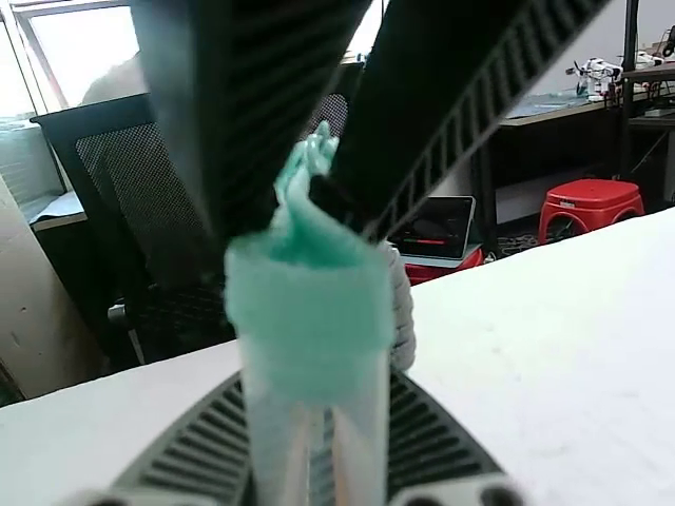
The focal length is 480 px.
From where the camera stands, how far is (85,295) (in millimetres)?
1395

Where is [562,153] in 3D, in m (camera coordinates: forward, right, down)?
(2.246, 1.057, -0.470)

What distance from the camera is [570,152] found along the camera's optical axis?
2251 millimetres

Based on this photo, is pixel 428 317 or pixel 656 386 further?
pixel 428 317

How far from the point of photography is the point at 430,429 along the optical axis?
95 mm

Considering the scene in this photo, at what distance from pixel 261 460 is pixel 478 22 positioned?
0.086 meters

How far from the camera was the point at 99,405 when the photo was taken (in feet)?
1.436

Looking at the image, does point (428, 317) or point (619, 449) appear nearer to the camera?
point (619, 449)

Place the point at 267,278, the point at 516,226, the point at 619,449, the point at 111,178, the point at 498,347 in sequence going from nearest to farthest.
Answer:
1. the point at 267,278
2. the point at 619,449
3. the point at 498,347
4. the point at 111,178
5. the point at 516,226

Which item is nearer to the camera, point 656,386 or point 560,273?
point 656,386

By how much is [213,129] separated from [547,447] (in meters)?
0.287

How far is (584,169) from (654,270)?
204.6cm

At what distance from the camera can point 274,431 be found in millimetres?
87

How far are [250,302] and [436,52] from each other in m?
0.055

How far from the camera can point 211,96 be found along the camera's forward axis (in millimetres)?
63

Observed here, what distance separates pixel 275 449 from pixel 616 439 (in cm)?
26.5

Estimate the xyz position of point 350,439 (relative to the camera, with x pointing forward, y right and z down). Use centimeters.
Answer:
(8.7, 0.2, 3.4)

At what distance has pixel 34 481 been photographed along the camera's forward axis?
354 mm

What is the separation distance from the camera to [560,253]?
1.752ft

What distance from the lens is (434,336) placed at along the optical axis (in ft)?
1.375

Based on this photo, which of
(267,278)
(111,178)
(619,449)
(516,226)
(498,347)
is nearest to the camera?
(267,278)

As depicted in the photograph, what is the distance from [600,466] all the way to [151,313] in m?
0.616

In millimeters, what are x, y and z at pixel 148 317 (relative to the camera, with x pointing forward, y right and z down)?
(712, -282, 96)
